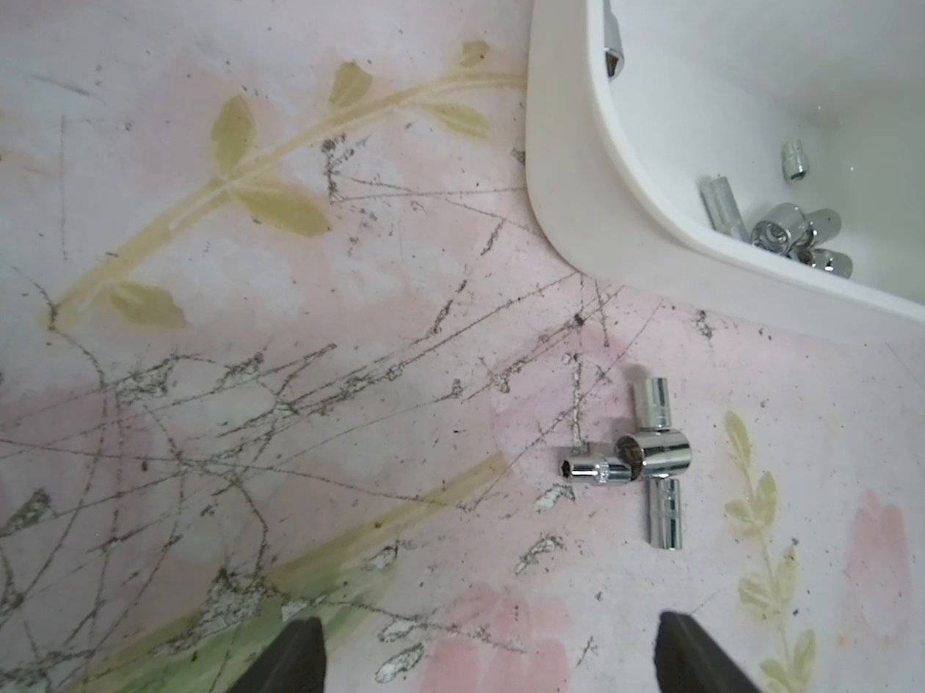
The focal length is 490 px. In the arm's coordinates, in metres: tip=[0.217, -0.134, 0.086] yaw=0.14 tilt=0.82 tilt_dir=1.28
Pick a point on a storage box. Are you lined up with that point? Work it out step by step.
Storage box: pixel (572, 189)
Spot straight below the gripper: (402, 590)
Offset right in the image ≈ 0.042 m
Offset up in the image ≈ 0.120 m
Image right, in the arm's axes = (cos(yaw), sin(yaw)) = (cos(0.14), sin(0.14)) = (0.990, 0.140)
Image up, in the arm's axes = (-sin(yaw), cos(yaw)) = (-0.140, 0.990)
Move = offset right · image right + offset up · image up = 0.042 · (0.990, 0.140) + 0.120 · (-0.140, 0.990) = (0.025, 0.125) m
Target = tip + move = (0.217, -0.134) + (0.025, 0.125) = (0.242, -0.009) m
Distance to move = √(0.025² + 0.125²) = 0.127 m
Lined up (within 0.02 m)? 0.127 ≥ 0.02, so no
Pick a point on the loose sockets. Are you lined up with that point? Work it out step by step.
Loose sockets: pixel (657, 460)
Spot straight below the gripper: (402, 590)
Offset right in the image ≈ 0.092 m
Offset up in the image ≈ 0.039 m
Image right, in the arm's axes = (cos(yaw), sin(yaw)) = (cos(0.14), sin(0.14)) = (0.990, 0.140)
Image up, in the arm's axes = (-sin(yaw), cos(yaw)) = (-0.140, 0.990)
Move = offset right · image right + offset up · image up = 0.092 · (0.990, 0.140) + 0.039 · (-0.140, 0.990) = (0.086, 0.051) m
Target = tip + move = (0.217, -0.134) + (0.086, 0.051) = (0.303, -0.083) m
Distance to move = √(0.086² + 0.051²) = 0.100 m
Lined up (within 0.02 m)? 0.100 ≥ 0.02, so no
